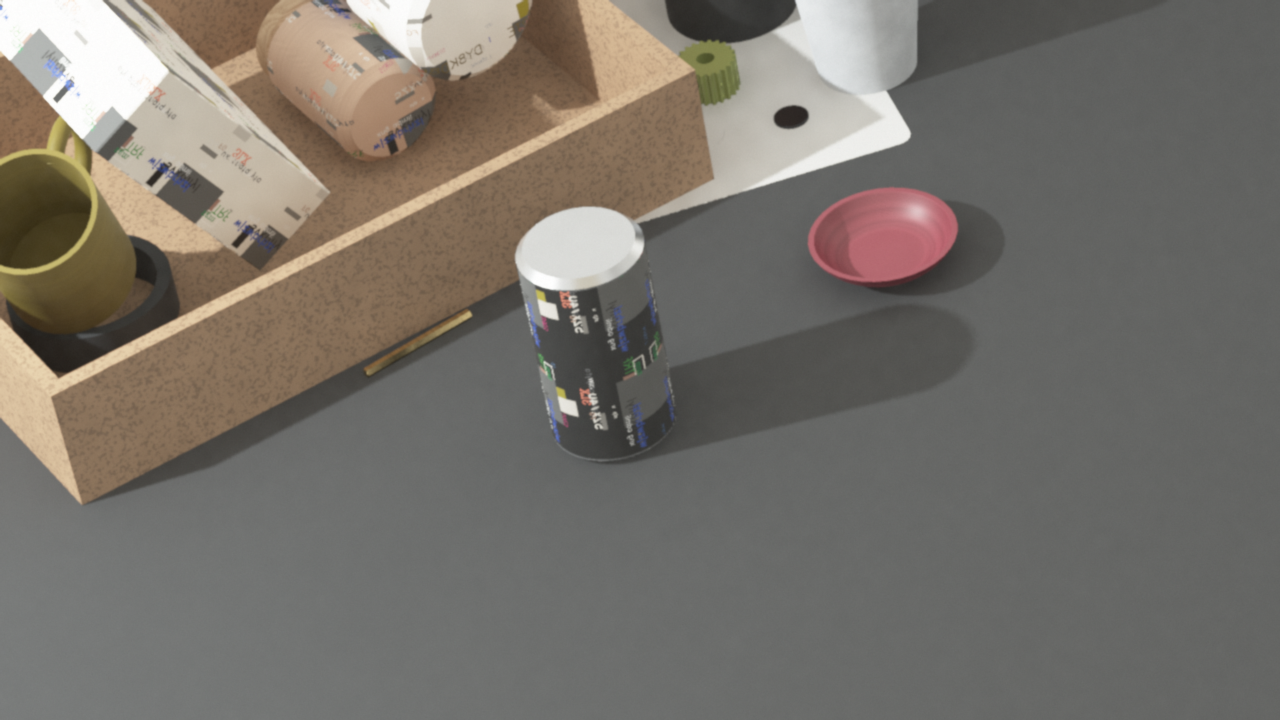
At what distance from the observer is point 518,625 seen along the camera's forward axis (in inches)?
100.52

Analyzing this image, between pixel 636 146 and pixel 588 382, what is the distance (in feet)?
0.692

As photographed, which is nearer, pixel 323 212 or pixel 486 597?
pixel 486 597

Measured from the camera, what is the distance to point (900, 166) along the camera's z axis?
9.172ft

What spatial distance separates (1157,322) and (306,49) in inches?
20.49

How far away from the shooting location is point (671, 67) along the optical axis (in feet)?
9.086

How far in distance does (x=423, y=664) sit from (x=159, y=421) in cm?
23.1

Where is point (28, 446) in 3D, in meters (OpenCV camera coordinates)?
(-0.325, 0.046, 2.719)

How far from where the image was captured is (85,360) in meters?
2.751

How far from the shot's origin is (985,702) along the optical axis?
2.460 meters

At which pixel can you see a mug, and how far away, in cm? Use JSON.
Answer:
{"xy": [60, 239], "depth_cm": 276.6}

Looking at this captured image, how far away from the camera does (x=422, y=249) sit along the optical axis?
8.923 ft

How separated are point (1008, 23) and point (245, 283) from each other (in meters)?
0.457

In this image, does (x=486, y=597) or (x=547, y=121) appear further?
(x=547, y=121)

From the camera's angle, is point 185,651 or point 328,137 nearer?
point 185,651

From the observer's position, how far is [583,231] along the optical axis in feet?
8.504

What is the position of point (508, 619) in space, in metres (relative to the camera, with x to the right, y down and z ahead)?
(-0.066, 0.130, 2.558)

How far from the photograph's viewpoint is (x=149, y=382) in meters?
2.661
